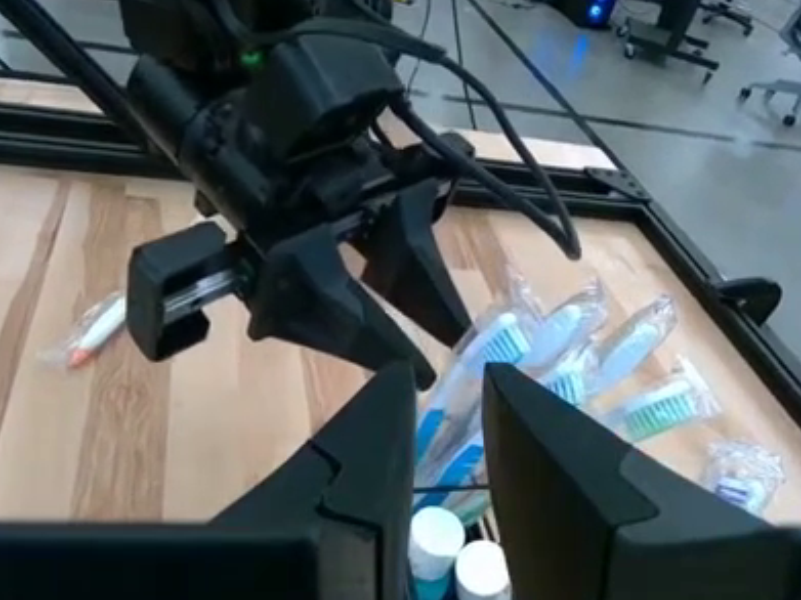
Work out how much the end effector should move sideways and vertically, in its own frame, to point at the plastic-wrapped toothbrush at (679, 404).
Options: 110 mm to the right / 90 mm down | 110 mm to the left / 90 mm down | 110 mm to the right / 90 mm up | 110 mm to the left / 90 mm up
110 mm to the right / 90 mm down
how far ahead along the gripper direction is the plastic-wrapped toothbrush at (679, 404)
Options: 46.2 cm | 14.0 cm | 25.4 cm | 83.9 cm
14.0 cm
